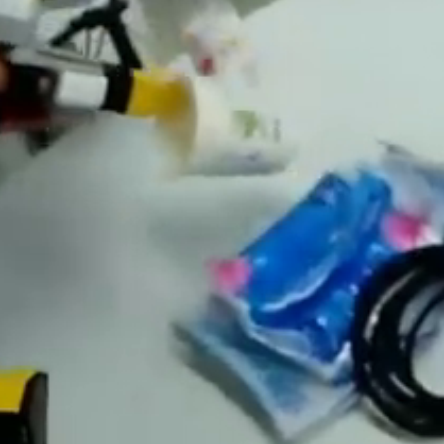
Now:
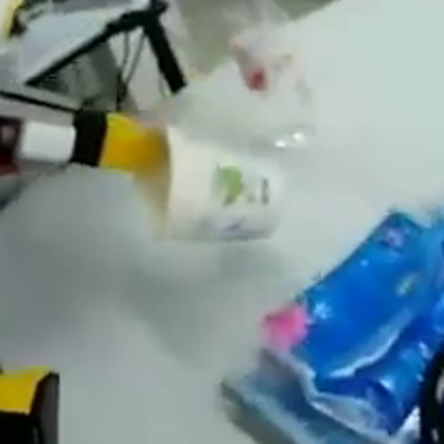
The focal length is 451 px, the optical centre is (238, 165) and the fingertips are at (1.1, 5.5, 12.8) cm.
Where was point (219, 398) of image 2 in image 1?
[172, 338]
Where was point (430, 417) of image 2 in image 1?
[361, 351]
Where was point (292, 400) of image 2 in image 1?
[235, 337]
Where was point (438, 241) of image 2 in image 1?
[365, 195]
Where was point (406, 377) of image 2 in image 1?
[338, 314]
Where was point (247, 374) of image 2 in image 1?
[197, 317]
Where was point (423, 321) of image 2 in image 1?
[353, 265]
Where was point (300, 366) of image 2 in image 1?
[238, 302]
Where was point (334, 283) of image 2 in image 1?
[274, 236]
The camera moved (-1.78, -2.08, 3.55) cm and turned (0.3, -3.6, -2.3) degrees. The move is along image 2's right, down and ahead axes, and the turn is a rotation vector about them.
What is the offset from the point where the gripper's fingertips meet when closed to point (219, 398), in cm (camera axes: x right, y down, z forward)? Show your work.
In image 1: (172, 338)
Lens distortion: too large to triangulate
Estimated depth ≈ 24.2 cm
Right of the camera ≈ -1.1 cm
Down from the camera ≈ 13.8 cm
From the fingertips = (right, down, depth) - fingertips = (-1.1, 13.8, 24.2) - (1.1, 5.5, 12.8) = (-2.2, 8.3, 11.4) cm
Would closing now pinch that exact spot? no
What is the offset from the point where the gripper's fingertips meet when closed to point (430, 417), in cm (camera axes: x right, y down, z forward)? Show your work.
In image 1: (361, 351)
Lens distortion: too large to triangulate
Estimated depth ≈ 17.4 cm
Right of the camera ≈ 9.0 cm
Down from the camera ≈ 11.8 cm
From the fingertips = (right, down, depth) - fingertips = (9.0, 11.8, 17.4) - (1.1, 5.5, 12.8) = (7.9, 6.3, 4.6) cm
Would closing now pinch that exact spot? no
